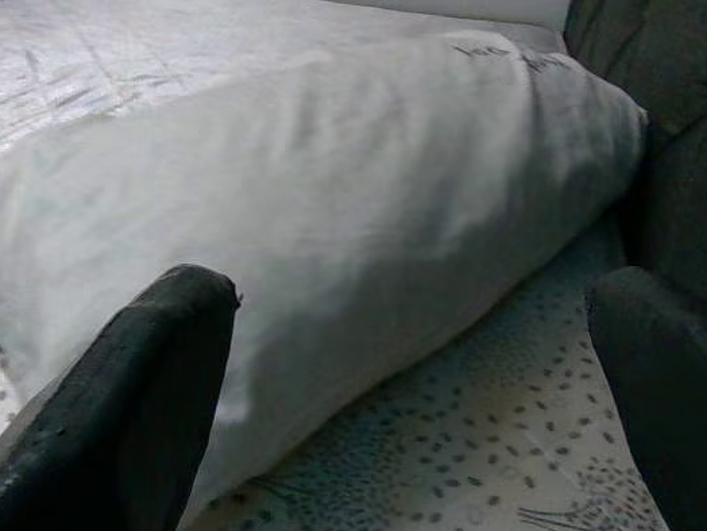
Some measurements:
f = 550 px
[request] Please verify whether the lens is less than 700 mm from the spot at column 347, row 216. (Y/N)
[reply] Y.
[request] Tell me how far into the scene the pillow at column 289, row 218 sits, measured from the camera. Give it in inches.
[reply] Roughly 11.4 in.
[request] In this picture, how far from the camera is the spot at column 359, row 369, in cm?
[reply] Roughly 29.6 cm.
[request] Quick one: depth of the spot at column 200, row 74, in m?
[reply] Roughly 0.893 m.
